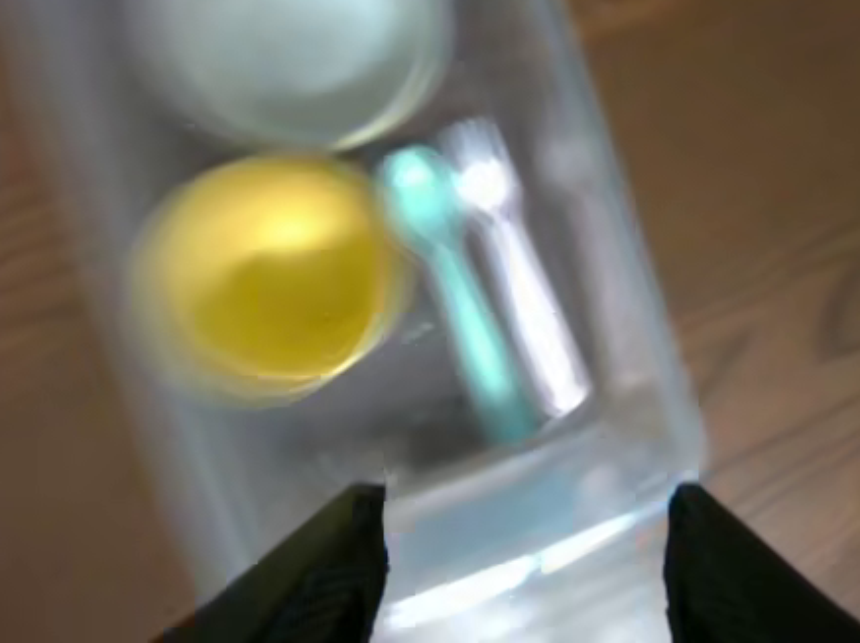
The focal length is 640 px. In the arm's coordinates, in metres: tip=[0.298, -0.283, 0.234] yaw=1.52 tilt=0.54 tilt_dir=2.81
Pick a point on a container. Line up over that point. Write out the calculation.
Container: pixel (638, 398)
Going straight down, the gripper lands at: (438, 382)
Error right in the image: about 0.110 m
Error up in the image: about -0.008 m
Image right, in the arm's axes = (cos(yaw), sin(yaw)) = (cos(1.52), sin(1.52)) = (0.051, 0.999)
Image up, in the arm's axes = (-sin(yaw), cos(yaw)) = (-0.999, 0.051)
Move = error right * image right + error up * image up = 0.110 * (0.051, 0.999) + (-0.008) * (-0.999, 0.051) = (0.014, 0.109) m
New position = tip + move = (0.298, -0.283) + (0.014, 0.109) = (0.312, -0.174) m
Length of the move = sqrt(0.014^2 + 0.109^2) = 0.110 m
Lined up before moving (within 0.02 m)? 0.110 >= 0.02, so no
